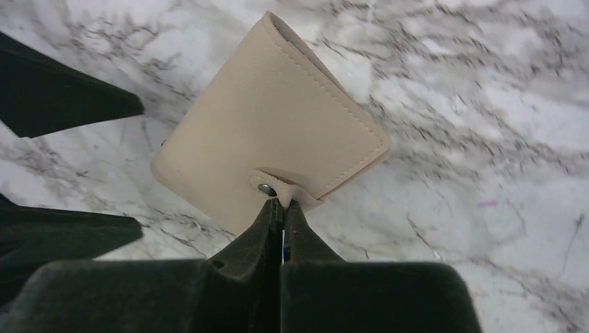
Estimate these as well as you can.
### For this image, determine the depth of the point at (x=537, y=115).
about 17.4 cm

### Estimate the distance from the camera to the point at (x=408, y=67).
about 18.8 cm

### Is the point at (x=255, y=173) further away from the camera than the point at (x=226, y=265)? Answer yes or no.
yes

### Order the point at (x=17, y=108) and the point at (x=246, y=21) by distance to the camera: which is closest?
the point at (x=17, y=108)

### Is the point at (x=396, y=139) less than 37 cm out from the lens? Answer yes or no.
yes

